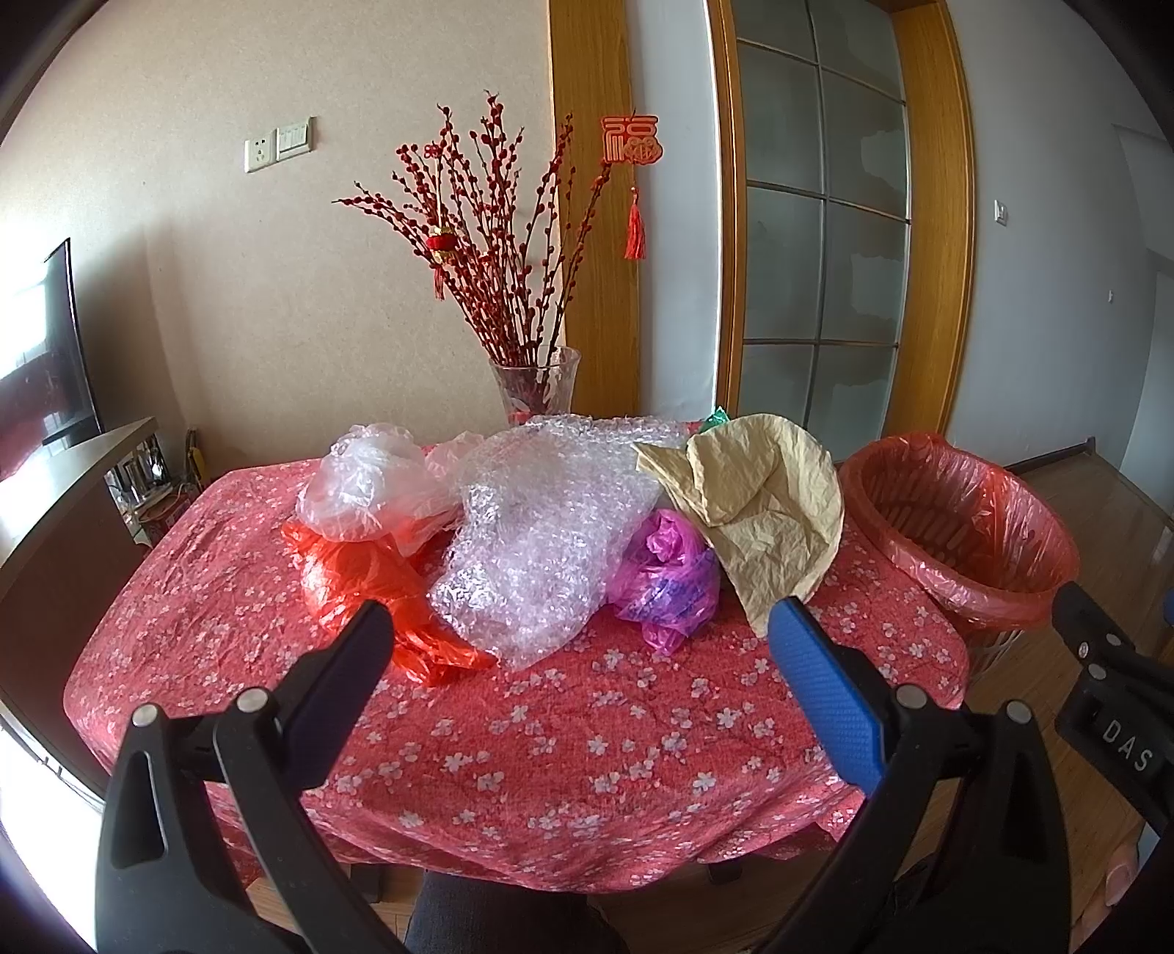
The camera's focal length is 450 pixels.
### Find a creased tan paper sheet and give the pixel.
764,507

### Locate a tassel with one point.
635,234

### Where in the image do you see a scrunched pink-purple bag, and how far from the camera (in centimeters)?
672,577, 23.3 centimeters

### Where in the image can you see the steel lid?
Not in this picture.

